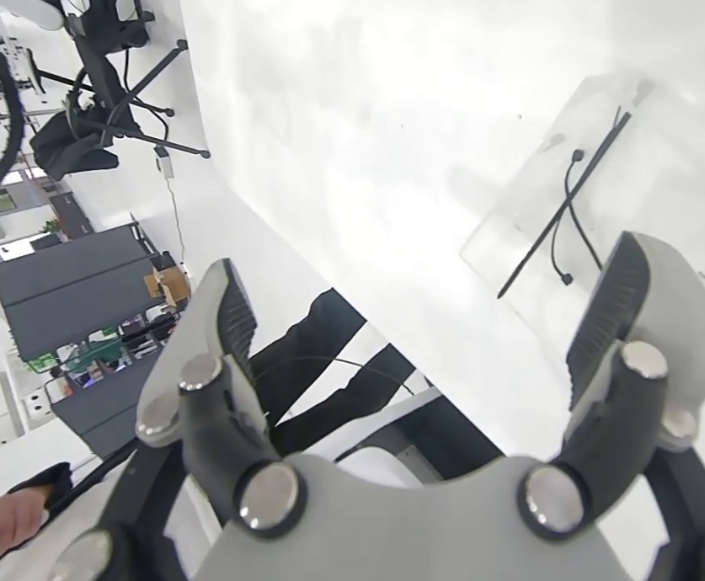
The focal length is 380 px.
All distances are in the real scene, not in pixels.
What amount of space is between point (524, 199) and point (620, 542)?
21.4 cm

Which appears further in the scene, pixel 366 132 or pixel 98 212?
pixel 98 212

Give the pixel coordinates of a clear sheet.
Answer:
(522, 210)

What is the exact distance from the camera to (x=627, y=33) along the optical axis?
4.09 inches

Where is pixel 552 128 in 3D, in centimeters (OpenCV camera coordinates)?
(8.6, -7.0, 14.0)

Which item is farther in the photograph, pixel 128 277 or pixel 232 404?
pixel 128 277

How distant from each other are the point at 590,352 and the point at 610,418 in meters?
0.020

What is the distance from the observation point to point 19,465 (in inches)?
192.50

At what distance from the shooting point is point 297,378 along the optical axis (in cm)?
103.8

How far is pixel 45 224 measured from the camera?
5.048 metres

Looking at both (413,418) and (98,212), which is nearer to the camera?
(413,418)

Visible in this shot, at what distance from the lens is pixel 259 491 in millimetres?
67

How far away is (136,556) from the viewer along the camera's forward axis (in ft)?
0.252

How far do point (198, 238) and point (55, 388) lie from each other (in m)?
2.671

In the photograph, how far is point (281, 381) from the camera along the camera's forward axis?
40.12 inches

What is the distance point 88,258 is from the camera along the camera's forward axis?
15.390ft

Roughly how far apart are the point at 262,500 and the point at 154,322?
211.91 inches

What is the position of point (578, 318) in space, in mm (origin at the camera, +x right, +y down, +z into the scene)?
(114, 14, 175)
